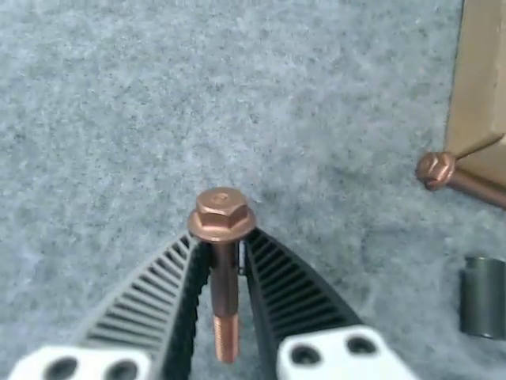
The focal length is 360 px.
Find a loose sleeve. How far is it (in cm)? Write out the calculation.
Location: (484, 294)
Edge pixels: (482, 256), (482, 336)
Apparent size = 336 - 256 = 80 px
Physical size ~ 3.4 cm
Distance from the camera = focal length * physical size / apparent size = 360 * 3.4 / 80 = 15.3 cm
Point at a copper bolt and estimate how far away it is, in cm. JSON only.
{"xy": [224, 273], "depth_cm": 11.3}
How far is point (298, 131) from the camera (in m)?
0.187
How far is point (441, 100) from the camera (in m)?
0.200
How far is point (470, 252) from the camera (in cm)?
17.1
